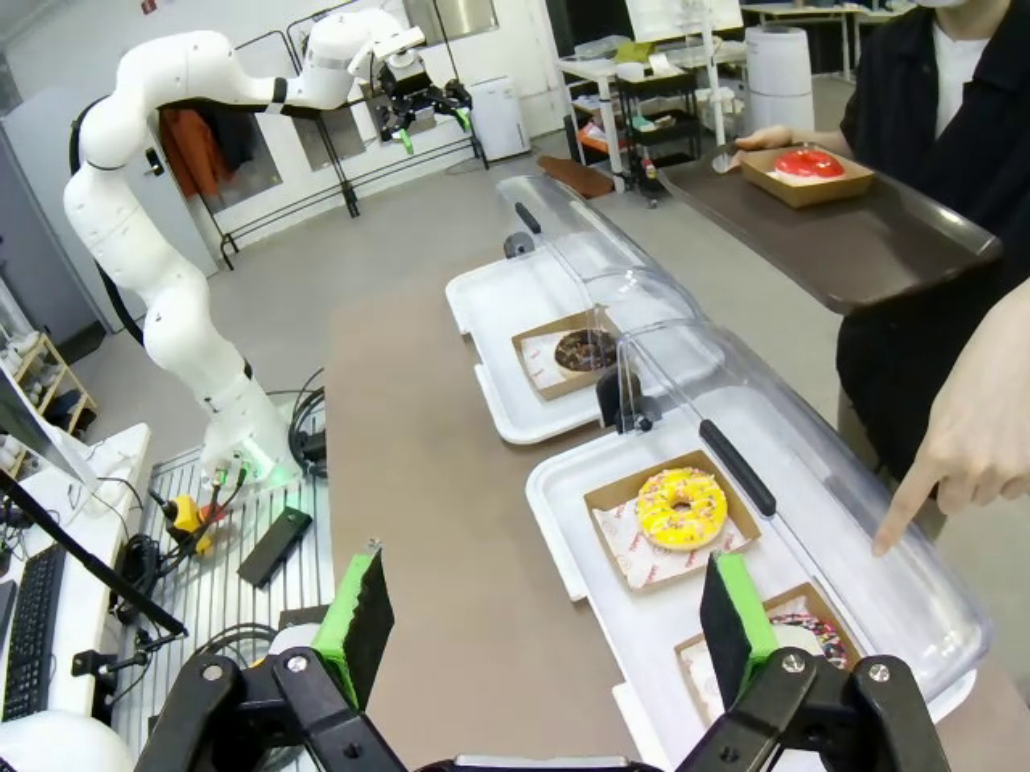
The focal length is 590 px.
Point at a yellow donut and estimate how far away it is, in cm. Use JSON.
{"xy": [692, 526], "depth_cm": 55.1}
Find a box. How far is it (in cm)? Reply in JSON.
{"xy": [678, 563], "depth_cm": 55.0}
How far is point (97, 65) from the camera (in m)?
2.71
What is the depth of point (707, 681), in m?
0.46
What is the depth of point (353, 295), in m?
2.99
